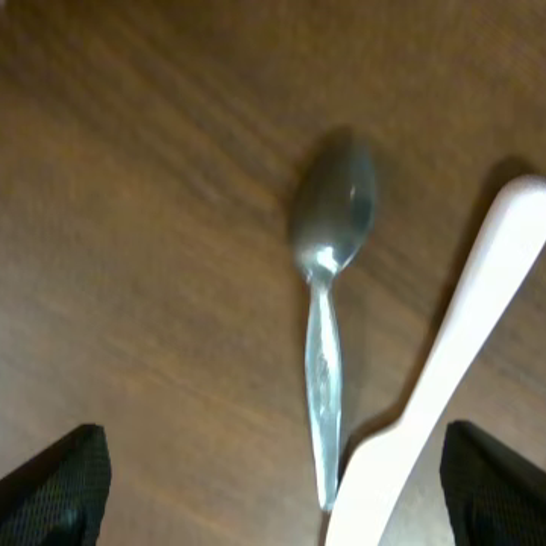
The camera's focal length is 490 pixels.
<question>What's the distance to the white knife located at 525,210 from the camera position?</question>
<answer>Approx. 16.3 centimetres.</answer>
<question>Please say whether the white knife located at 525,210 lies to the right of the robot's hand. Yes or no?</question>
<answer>Yes.</answer>
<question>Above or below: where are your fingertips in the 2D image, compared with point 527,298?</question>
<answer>Below.</answer>
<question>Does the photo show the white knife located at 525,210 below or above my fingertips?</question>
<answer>Above.</answer>
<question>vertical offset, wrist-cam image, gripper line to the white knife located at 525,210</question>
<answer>Up: 2.0 centimetres.</answer>
